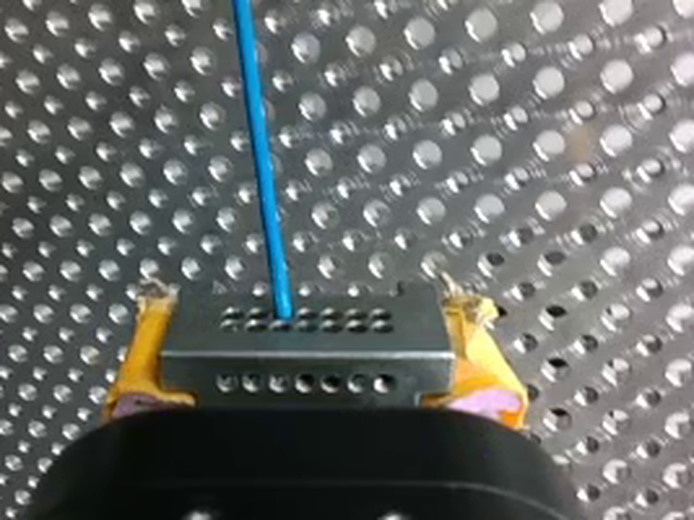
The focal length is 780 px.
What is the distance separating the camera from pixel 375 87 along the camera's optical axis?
0.275 metres

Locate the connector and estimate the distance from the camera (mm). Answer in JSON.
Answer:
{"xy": [302, 354], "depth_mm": 108}

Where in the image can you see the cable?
[261, 126]

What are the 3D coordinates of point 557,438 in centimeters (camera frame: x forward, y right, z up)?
(29.2, 7.8, -6.6)

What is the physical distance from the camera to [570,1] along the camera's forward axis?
0.249 meters

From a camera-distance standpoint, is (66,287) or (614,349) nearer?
(614,349)

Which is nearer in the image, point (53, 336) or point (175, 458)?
point (175, 458)

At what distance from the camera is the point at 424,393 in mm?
112

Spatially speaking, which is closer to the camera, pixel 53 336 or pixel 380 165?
pixel 380 165

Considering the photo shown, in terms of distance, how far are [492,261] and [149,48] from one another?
151 mm

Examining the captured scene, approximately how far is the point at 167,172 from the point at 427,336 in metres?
0.220

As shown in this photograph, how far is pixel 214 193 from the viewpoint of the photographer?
1.009 feet

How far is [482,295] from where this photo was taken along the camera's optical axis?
0.285m

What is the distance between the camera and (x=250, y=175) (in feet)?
0.981

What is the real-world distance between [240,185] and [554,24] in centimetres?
12.5

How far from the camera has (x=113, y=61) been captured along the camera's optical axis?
304 mm

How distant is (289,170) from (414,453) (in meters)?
0.220

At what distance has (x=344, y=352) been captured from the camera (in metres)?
0.109

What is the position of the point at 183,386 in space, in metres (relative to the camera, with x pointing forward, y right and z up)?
(0.110, -0.023, -0.018)
